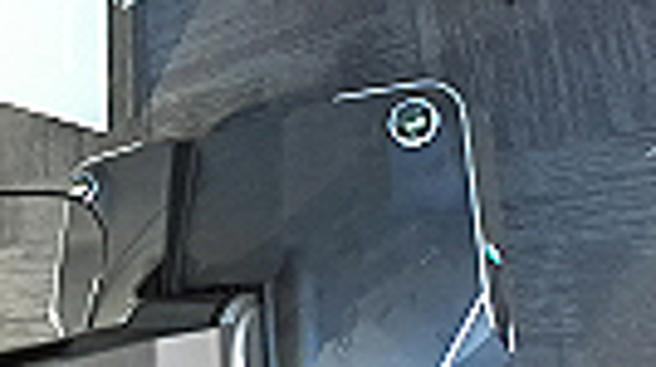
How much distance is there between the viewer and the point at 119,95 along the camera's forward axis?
3.479ft

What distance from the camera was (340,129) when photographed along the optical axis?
54.6cm

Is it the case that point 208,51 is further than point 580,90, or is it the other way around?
point 208,51

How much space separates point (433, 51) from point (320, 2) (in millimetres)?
263

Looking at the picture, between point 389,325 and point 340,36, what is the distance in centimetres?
60.2

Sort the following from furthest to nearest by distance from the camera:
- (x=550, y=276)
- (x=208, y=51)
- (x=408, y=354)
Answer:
(x=208, y=51) → (x=550, y=276) → (x=408, y=354)

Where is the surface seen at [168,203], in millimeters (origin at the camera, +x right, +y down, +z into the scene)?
(-236, 29, 619)

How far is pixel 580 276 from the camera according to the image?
659 mm

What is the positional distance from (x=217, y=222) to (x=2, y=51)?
0.556 m

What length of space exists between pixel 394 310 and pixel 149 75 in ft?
2.842

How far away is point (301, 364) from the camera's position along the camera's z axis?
0.484 meters

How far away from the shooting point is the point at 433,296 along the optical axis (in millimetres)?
455

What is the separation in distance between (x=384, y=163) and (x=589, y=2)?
485 millimetres

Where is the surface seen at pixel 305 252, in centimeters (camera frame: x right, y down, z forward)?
(-2.7, 8.4, 51.9)

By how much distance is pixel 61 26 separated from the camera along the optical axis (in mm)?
888

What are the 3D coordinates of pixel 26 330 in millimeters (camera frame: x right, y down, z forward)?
(-806, 393, 1070)

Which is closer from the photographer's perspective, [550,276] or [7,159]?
[550,276]

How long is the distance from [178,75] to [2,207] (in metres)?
0.713

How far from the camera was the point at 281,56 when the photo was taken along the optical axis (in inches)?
35.72

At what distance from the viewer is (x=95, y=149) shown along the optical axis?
1068 mm

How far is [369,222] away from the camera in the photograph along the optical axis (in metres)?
0.500

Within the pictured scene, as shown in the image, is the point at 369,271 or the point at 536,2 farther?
the point at 536,2

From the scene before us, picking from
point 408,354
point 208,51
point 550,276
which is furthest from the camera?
point 208,51
